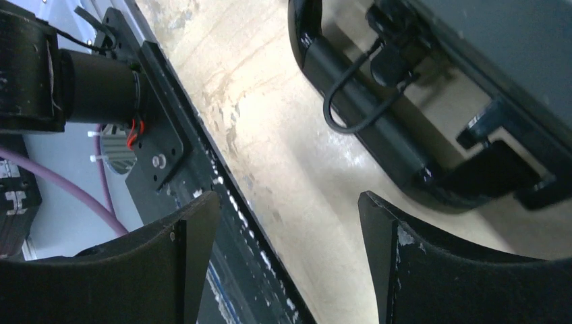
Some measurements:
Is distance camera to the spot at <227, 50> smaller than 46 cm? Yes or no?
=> yes
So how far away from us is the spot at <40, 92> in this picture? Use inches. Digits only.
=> 8.1
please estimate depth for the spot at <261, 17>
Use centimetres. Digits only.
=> 20.7
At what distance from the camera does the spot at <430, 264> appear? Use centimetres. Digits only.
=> 7.4
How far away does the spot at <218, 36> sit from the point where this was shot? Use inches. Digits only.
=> 9.2
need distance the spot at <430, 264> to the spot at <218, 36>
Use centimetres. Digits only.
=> 22.7
